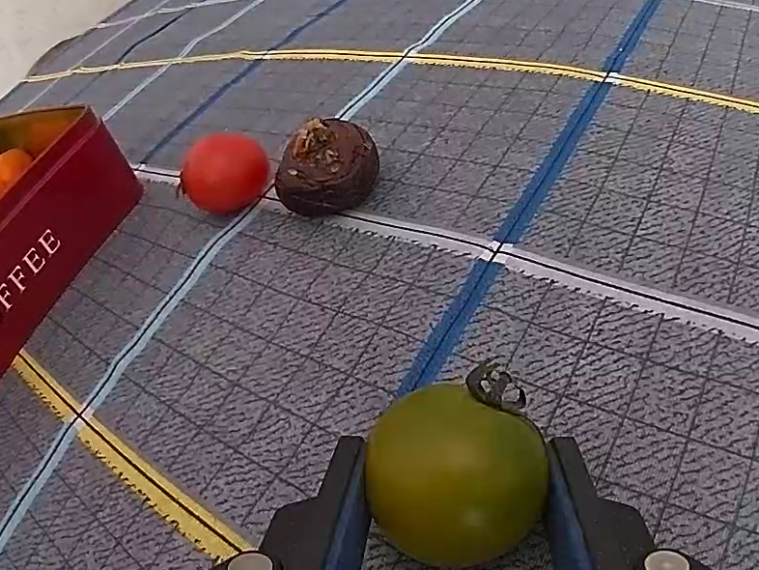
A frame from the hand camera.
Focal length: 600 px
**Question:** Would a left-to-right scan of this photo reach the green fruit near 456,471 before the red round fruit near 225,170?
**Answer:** No

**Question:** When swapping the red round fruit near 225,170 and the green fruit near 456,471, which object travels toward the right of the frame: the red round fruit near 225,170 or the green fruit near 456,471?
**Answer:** The red round fruit

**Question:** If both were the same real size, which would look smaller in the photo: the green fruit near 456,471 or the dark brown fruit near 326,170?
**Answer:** The dark brown fruit

